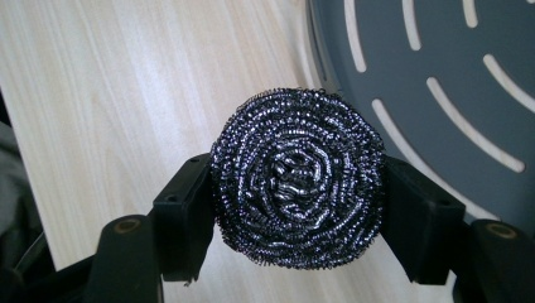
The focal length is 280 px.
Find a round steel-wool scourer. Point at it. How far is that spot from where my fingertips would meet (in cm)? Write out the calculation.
Where the fingertips would meet: pixel (288, 167), depth ≈ 11.2 cm
Round steel-wool scourer: pixel (298, 163), depth ≈ 6.9 cm
Ahead = object depth - fingertip depth = 6.9 - 11.2 = -4.3 cm
Right of the fingertips ≈ -0.1 cm
Down from the fingertips ≈ -0.3 cm
Straight-line distance = sqrt(ahead^2 + right^2 + down^2) = sqrt((-4.3)^2 + (-0.1)^2 + (-0.3)^2) = 4.3 cm
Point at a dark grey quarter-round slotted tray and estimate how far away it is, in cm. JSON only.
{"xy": [495, 184], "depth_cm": 18.7}
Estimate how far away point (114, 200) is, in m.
0.206
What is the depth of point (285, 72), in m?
0.198
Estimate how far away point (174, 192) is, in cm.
6.8
